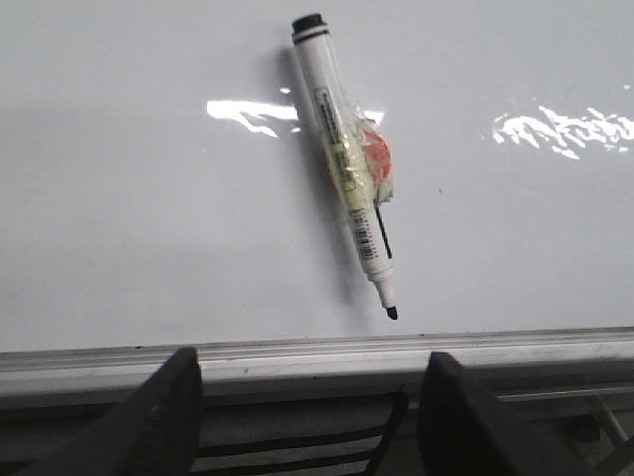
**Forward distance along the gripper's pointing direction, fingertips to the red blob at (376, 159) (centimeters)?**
13.1 cm

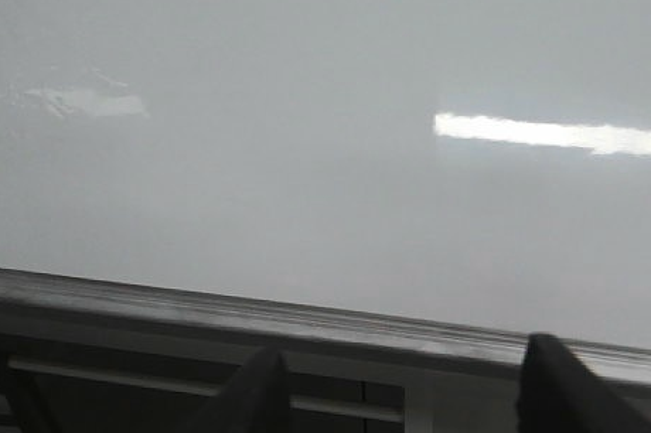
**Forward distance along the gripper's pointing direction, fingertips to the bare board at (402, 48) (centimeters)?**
26.6 cm

